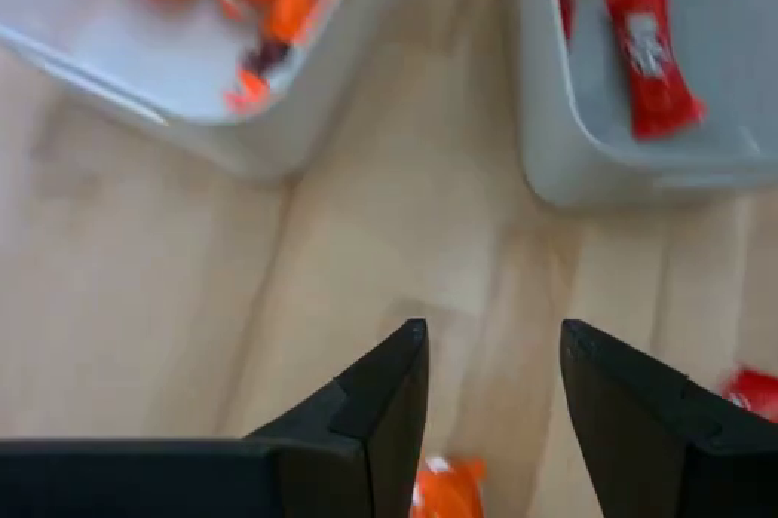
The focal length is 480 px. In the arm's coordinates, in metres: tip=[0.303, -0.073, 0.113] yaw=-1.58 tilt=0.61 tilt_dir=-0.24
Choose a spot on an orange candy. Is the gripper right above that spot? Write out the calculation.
Orange candy: at (446, 481)
Spot straight below the gripper: (434, 357)
Offset right in the image ≈ 0.004 m
Offset up in the image ≈ -0.051 m
Image right, in the arm's axes = (cos(yaw), sin(yaw)) = (cos(-1.58), sin(-1.58)) = (-0.009, -1.000)
Image up, in the arm's axes = (-sin(yaw), cos(yaw)) = (1.000, -0.009)
Move = offset right × image right + offset up × image up = 0.004 × (-0.009, -1.000) + (-0.051) × (1.000, -0.009) = (-0.051, -0.004) m
Target = tip + move = (0.303, -0.073) + (-0.051, -0.004) = (0.252, -0.077) m
Length of the move = √((-0.051)² + (-0.004)²) = 0.051 m
Lined up (within 0.02 m)? 0.051 ≥ 0.02, so no
